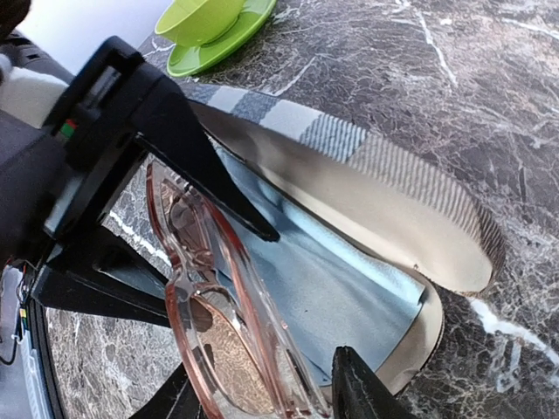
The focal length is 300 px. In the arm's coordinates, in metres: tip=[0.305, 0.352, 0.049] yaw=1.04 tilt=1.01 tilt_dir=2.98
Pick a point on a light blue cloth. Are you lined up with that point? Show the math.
Light blue cloth: pixel (338, 297)
Where the gripper would land if it went straight down: (272, 362)
Offset right in the picture ≈ 0.013 m
Offset up in the picture ≈ 0.026 m
Picture right, in the arm's axes = (cos(yaw), sin(yaw)) = (cos(1.04), sin(1.04)) = (0.506, 0.862)
Picture up, in the arm's axes = (-sin(yaw), cos(yaw)) = (-0.862, 0.506)
Move = offset right × picture right + offset up × picture up = 0.013 × (0.506, 0.862) + 0.026 × (-0.862, 0.506) = (-0.016, 0.024) m
New position = tip + move = (0.305, 0.352) + (-0.016, 0.024) = (0.289, 0.376) m
Distance to move = √((-0.016)² + 0.024²) = 0.029 m
Lined up (within 0.02 m)? 0.029 ≥ 0.02, so no
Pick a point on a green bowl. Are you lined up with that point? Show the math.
Green bowl: pixel (190, 22)
Where the gripper would land if it went straight down: (272, 362)
Offset right in the picture ≈ -0.083 m
Offset up in the picture ≈ 0.279 m
Picture right, in the arm's axes = (cos(yaw), sin(yaw)) = (cos(1.04), sin(1.04)) = (0.506, 0.862)
Picture up, in the arm's axes = (-sin(yaw), cos(yaw)) = (-0.862, 0.506)
Move = offset right × picture right + offset up × picture up = -0.083 × (0.506, 0.862) + 0.279 × (-0.862, 0.506) = (-0.282, 0.070) m
New position = tip + move = (0.305, 0.352) + (-0.282, 0.070) = (0.023, 0.422) m
Distance to move = √((-0.282)² + 0.070²) = 0.291 m
Lined up (within 0.02 m)? 0.291 ≥ 0.02, so no
